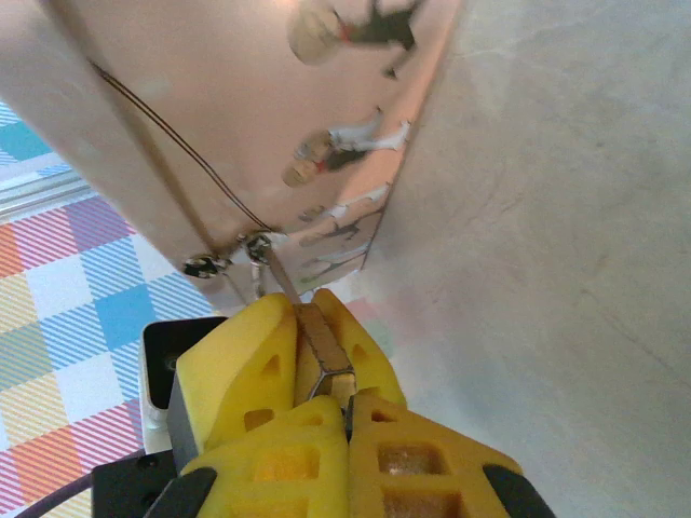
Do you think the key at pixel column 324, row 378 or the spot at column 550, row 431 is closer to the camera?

The key at pixel column 324, row 378

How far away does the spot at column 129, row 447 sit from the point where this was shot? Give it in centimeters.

66.2 cm

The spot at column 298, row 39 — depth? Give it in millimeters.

76 mm

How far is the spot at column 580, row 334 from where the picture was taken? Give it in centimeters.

9.0 cm

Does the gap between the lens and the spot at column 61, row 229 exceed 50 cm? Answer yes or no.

Yes

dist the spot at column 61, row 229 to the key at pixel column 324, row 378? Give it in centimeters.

78.0 cm

